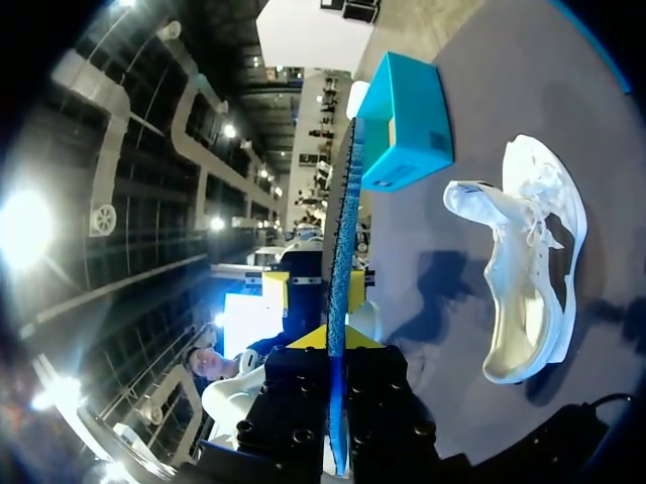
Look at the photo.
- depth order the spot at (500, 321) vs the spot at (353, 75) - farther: the spot at (353, 75)
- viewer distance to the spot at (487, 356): 25.4 centimeters
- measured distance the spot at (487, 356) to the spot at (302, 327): 30.3 centimeters
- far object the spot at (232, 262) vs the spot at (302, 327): the spot at (232, 262)
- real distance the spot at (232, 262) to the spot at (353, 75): 707.8 centimeters
